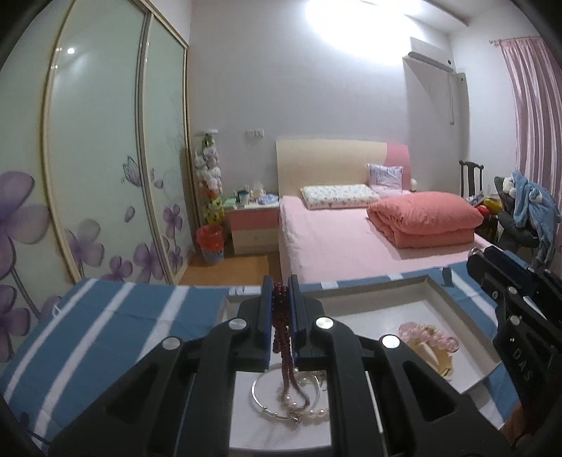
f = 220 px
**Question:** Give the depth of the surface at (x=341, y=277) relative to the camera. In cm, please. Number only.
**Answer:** 89.5

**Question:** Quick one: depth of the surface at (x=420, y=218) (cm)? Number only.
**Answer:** 99.1

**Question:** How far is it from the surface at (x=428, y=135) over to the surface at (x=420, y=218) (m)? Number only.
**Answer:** 1.783

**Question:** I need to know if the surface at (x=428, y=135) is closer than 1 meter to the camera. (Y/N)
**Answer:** N

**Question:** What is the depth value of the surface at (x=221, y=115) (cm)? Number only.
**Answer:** 187.6

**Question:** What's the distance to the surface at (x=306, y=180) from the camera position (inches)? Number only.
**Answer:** 81.4

